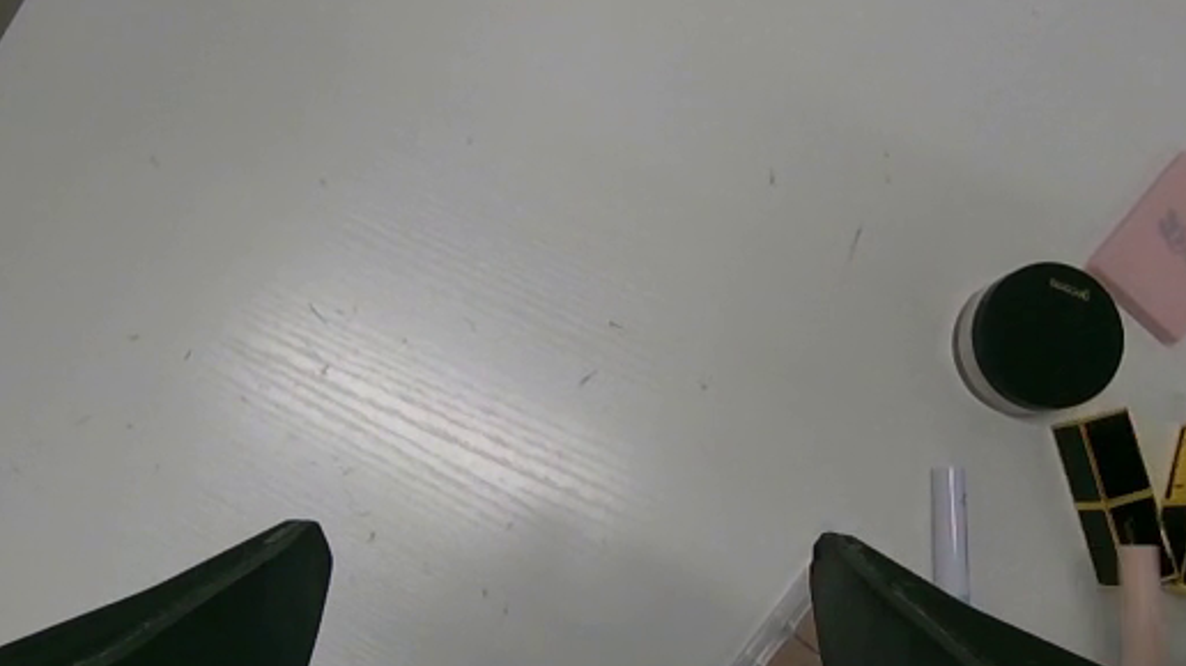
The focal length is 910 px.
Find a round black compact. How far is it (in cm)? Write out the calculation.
Position in the image: (1042, 338)
Endpoints: (963, 380), (1113, 305)
Size in pixels = sqrt((1113 - 963)^2 + (380 - 305)^2) = 168 px
True size: about 6.7 cm
Distance from the camera = focal length * true size / size in pixels = 910 * 6.7 / 168 = 36.3 cm
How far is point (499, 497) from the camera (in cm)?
37.6
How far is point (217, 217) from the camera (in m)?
0.379
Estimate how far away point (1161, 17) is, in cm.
41.4
